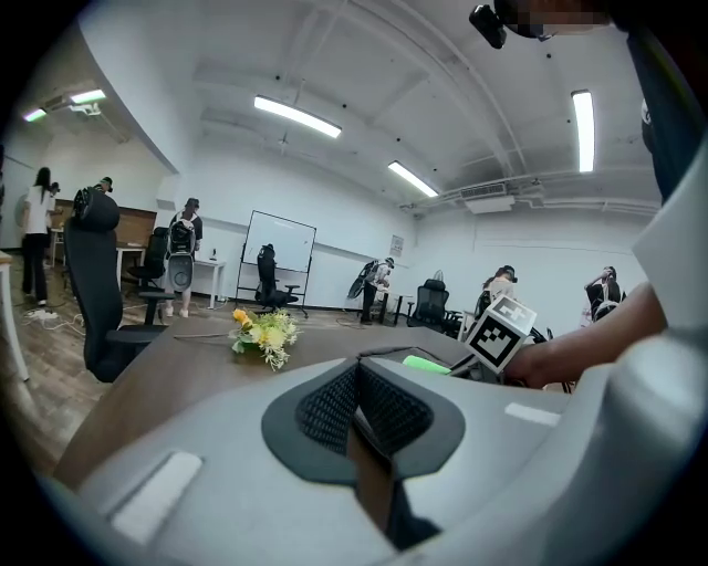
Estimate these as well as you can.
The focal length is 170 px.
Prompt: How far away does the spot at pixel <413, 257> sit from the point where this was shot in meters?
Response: It's about 4.61 meters away.

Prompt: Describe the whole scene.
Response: A gripper with dark, textured fingers is over a brown table with a small bunch of yellow and white flowers on it, and an arm reaches in near a cube with black-and-white markers. Behind it is a white-walled room with office chairs, a whiteboard on a stand and bright ceiling lights. Several people, some wearing caps and backpacks, stand around the room, some of them at tables.

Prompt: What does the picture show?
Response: It shows a wide-angle view from a gripper over a brown table with flowers, in a white room with office chairs, a whiteboard and several people.

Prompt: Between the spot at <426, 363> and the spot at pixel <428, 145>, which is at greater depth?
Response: The spot at pixel <428, 145> sits farther back.

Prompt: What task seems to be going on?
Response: Someone seems to be using a hand-held gripper at a table, perhaps to handle the items on it.

